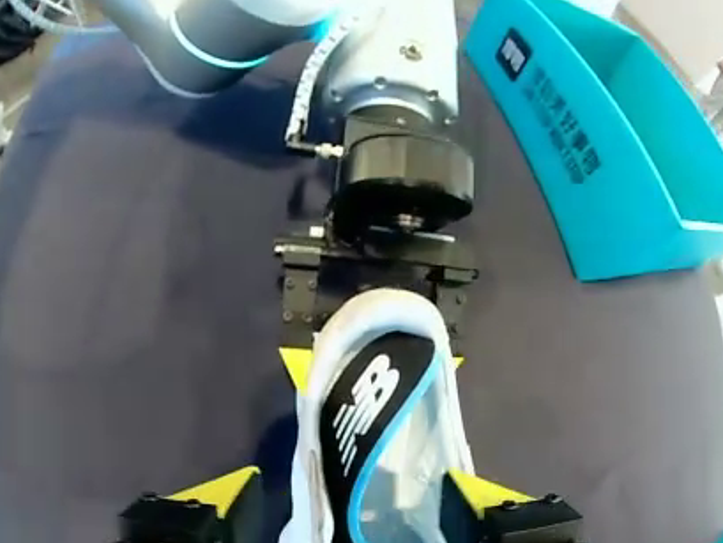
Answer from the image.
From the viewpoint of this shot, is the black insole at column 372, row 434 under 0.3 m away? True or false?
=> True.
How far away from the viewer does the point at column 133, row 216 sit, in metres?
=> 0.291 m.
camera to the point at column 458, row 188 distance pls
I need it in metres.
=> 0.171 m.
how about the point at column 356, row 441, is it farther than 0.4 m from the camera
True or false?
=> False.
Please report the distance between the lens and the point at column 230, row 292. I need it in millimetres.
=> 277 mm.
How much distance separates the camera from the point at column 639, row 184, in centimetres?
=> 24.0 cm.
